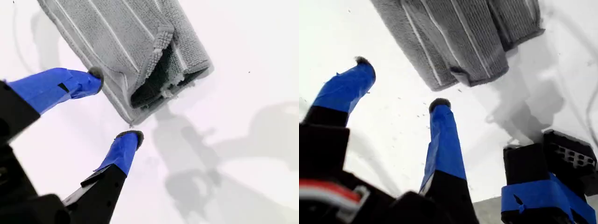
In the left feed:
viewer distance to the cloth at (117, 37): 17.7 cm.
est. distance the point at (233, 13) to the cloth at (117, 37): 9.2 cm.
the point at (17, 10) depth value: 24.3 cm.
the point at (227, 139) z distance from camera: 17.8 cm.
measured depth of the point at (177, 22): 15.4 cm.
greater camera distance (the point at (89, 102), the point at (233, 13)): The point at (89, 102).
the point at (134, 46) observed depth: 16.9 cm.
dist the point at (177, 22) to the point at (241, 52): 5.3 cm.
